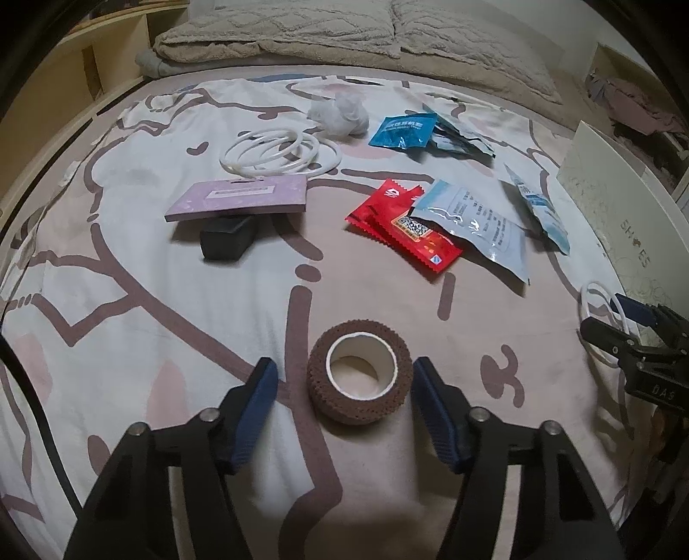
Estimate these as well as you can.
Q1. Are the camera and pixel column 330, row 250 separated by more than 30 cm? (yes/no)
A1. No.

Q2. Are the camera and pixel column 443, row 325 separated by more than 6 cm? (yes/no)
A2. Yes.

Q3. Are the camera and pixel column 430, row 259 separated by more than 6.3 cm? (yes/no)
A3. Yes.

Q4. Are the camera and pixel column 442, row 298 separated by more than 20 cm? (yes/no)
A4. No.

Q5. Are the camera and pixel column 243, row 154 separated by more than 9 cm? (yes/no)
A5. Yes.

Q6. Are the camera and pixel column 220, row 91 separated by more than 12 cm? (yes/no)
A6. Yes.

